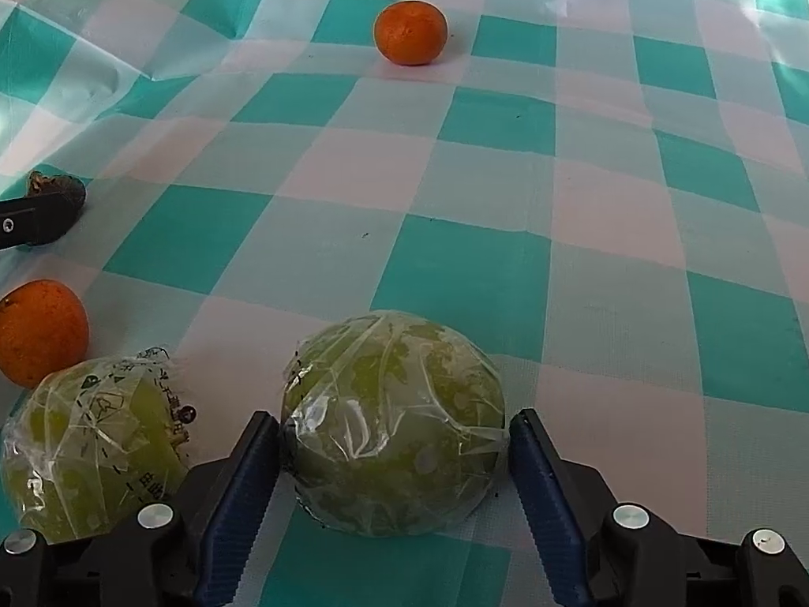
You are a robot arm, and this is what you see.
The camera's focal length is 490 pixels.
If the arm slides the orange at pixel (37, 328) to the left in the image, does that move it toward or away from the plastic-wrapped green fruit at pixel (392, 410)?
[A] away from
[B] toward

[A] away from

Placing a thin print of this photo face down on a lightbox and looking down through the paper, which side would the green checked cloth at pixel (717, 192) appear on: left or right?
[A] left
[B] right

[A] left

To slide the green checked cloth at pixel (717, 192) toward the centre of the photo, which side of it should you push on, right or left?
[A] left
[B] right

[B] right

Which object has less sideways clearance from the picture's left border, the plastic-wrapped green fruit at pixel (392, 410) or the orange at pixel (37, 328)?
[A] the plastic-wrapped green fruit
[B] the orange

[B] the orange

